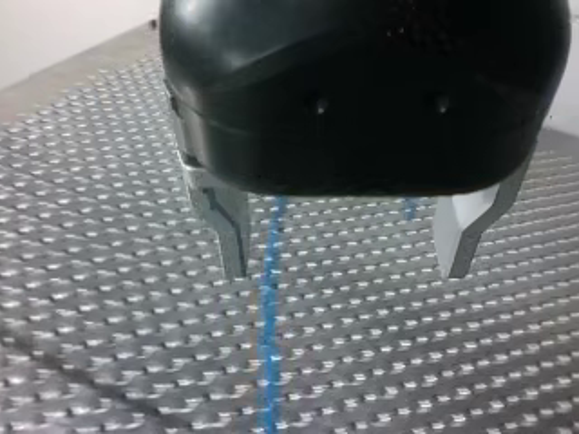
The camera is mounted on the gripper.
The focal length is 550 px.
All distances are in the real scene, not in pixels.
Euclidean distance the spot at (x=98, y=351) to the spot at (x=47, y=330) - 4 centimeters.
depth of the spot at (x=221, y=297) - 37 centimeters.
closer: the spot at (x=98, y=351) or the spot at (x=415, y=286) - The spot at (x=98, y=351).
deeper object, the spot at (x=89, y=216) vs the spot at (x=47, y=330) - The spot at (x=89, y=216).
